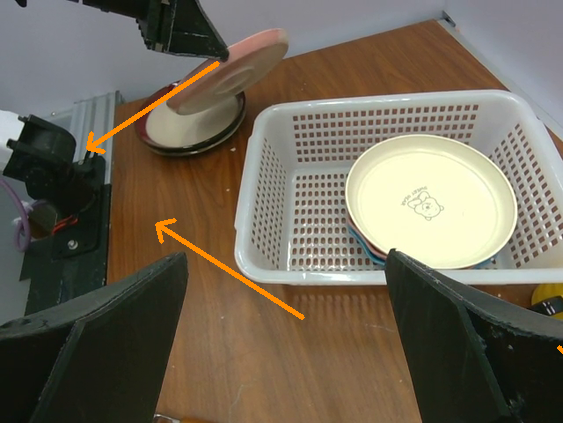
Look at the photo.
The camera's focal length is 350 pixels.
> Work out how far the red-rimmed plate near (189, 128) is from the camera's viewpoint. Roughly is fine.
Depth: 624 millimeters.
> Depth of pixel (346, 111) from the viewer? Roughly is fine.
Depth: 470 millimeters.
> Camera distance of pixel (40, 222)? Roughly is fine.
About 545 millimeters from the camera.
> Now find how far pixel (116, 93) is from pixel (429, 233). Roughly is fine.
Roughly 684 millimeters in a straight line.
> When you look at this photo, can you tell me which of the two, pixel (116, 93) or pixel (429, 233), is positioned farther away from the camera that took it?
Pixel (116, 93), by depth.
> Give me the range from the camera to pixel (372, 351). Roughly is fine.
Pixel (372, 351) sits about 388 millimeters away.
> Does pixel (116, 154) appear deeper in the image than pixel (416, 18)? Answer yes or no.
no
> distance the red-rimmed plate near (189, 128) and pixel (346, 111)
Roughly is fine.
Estimated: 300 millimeters.
